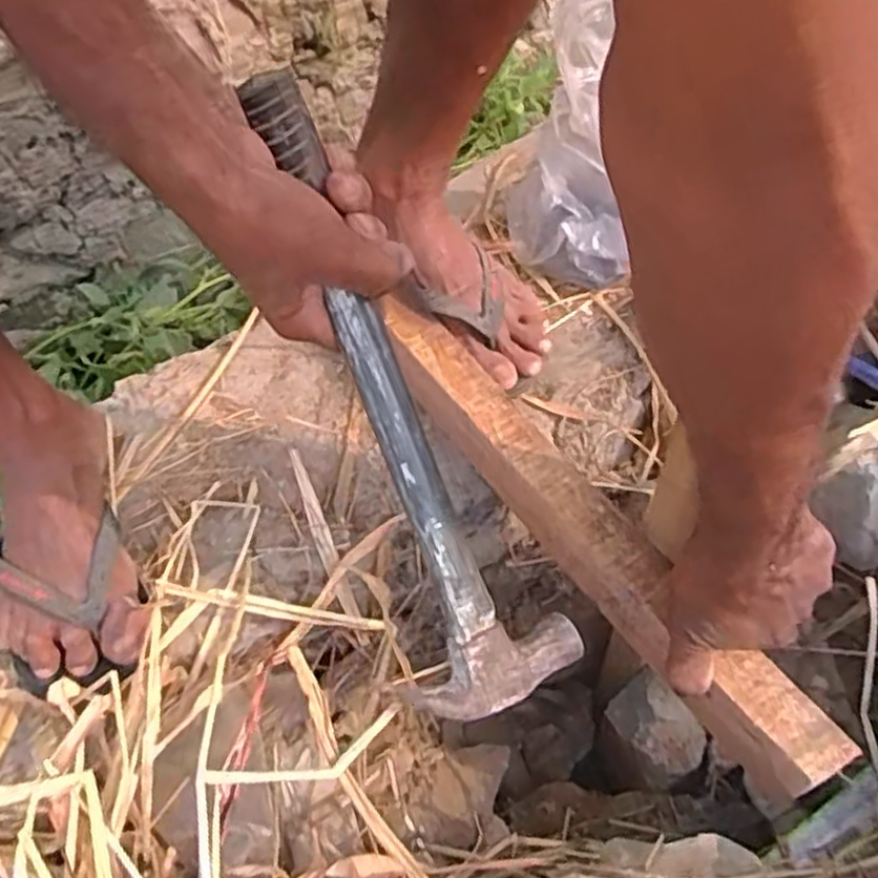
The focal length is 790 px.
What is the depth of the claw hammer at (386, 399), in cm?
42.4
